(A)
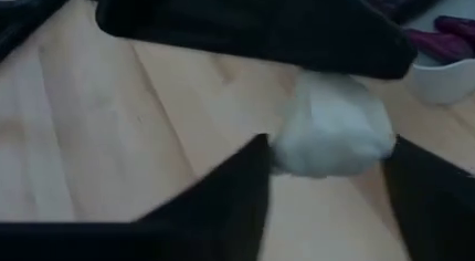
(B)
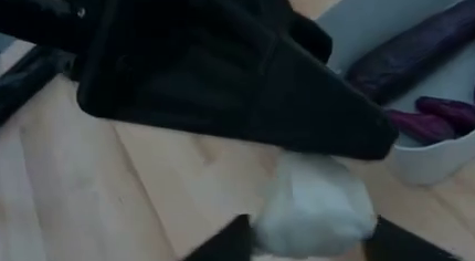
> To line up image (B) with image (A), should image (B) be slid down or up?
Up.
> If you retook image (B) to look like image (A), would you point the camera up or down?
Down.
